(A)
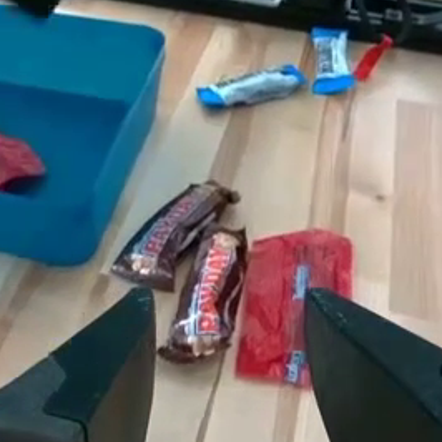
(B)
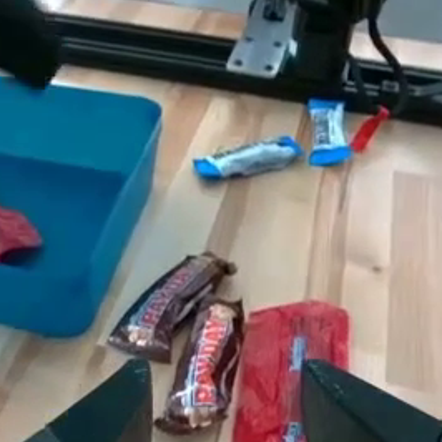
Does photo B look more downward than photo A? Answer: no
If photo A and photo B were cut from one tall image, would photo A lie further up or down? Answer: down
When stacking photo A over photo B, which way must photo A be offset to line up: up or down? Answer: down
